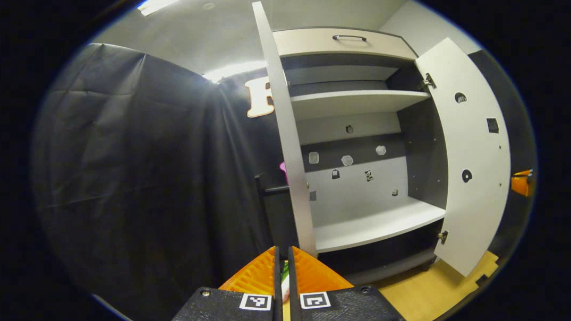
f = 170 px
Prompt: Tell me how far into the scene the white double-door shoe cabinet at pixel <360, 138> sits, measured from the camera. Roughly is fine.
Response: It's 0.39m away.

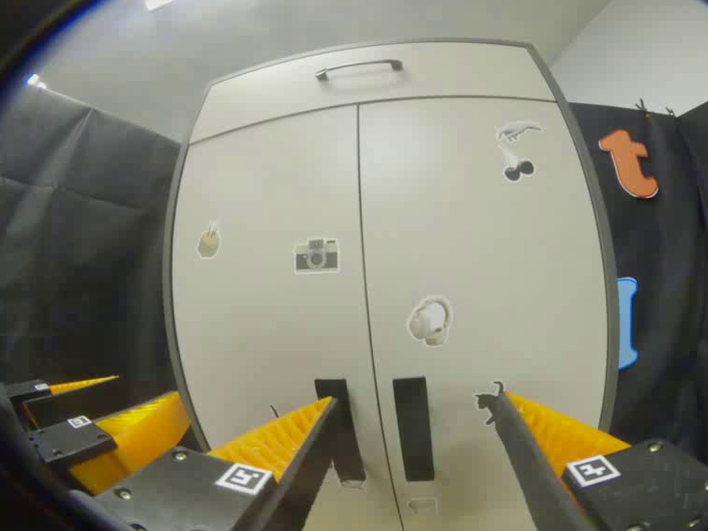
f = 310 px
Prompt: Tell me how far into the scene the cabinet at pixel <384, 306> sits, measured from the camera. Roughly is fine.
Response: It's 0.26m away.

